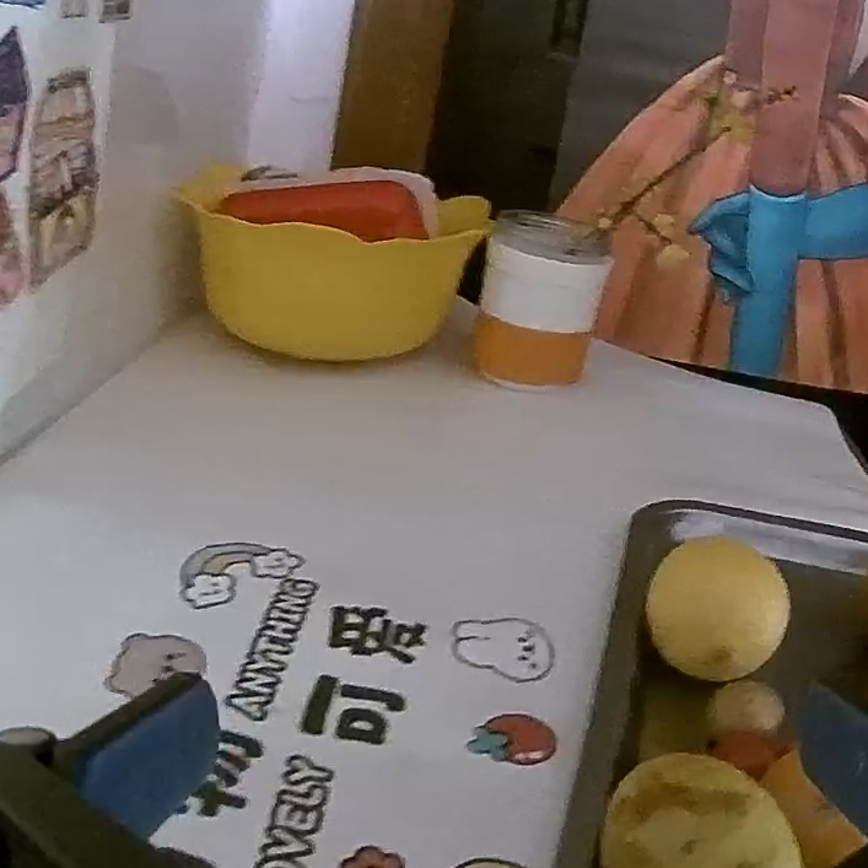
Starting at the blotchy yellow fruit at [701, 839] in the picture, would you move down or up to reach the tray at [613, 679]? Answer: up
Imagine someone sliding the yellow bowl at [324, 280] over to the blotchy yellow fruit at [701, 839]. Right or left, in the image? Answer: right
Toward which side of the frame must the yellow bowl at [324, 280] be moved to get to the white-and-orange cup? Say left or right. Answer: right
The tray at [613, 679] is fixed in place; which horizontal direction should the yellow bowl at [324, 280] be shifted to reach it? Answer: right
Is the white-and-orange cup down or up from the tray at [613, 679], going by the image? Answer: up
The tray at [613, 679] is fixed in place. Closer to the camera or farther from it: which way does the white-and-orange cup have to go to reach it? Answer: closer
can you tell me if the yellow bowl at [324, 280] is down or up from the tray at [613, 679] in the picture? Answer: up
With the camera as the reference point, is the yellow bowl at [324, 280] farther or closer than the blotchy yellow fruit at [701, 839]? Answer: farther
